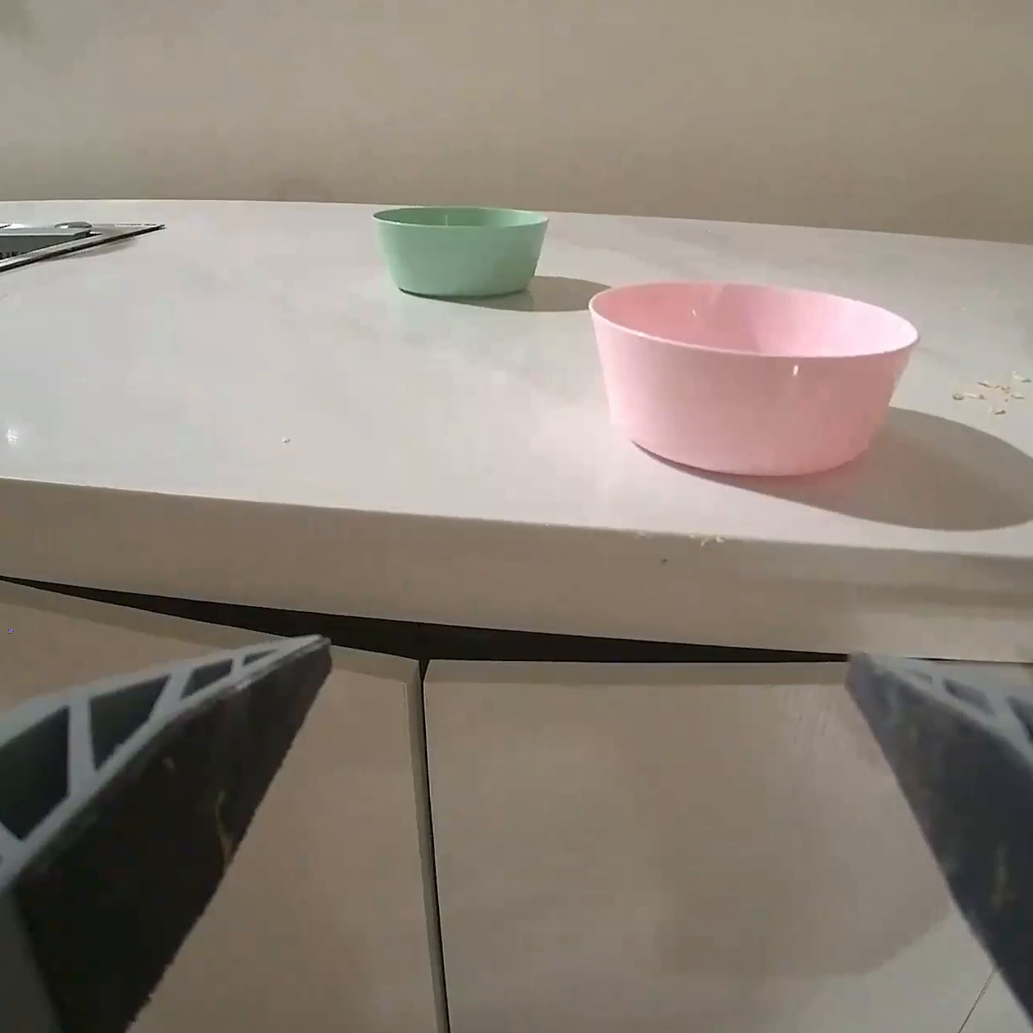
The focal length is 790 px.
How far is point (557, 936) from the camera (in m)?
0.30
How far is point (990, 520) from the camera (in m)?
0.26
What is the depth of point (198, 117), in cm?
108.6
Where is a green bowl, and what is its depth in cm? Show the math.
Location: (439, 248)
Edge pixels: (382, 251), (539, 251)
Span in the image = 539 − 382 = 157 px
Physical span ≈ 10.1 cm
Depth = focal length × physical span ÷ span in the image = 790 × 10.1 ÷ 157 = 50.8 cm
